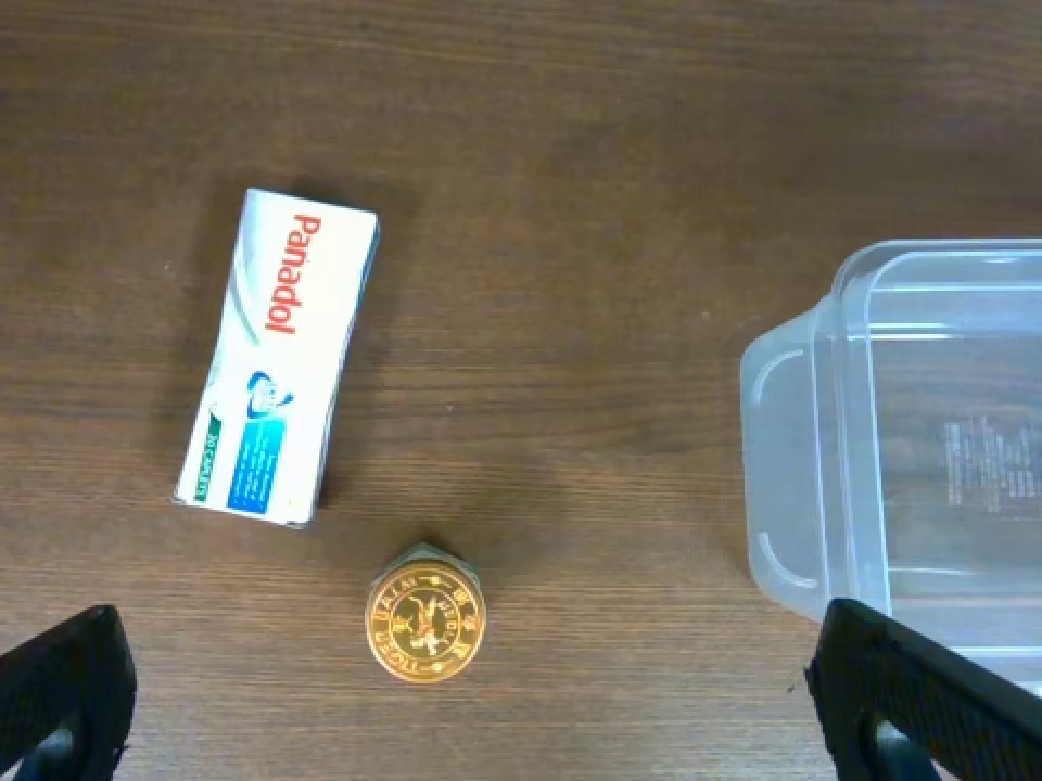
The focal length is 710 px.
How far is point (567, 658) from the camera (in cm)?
28.3
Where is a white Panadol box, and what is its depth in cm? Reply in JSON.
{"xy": [307, 239], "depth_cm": 26.7}
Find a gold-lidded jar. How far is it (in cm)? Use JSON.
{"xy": [426, 608], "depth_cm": 23.1}
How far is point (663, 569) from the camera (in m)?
0.290
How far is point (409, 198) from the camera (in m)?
0.303
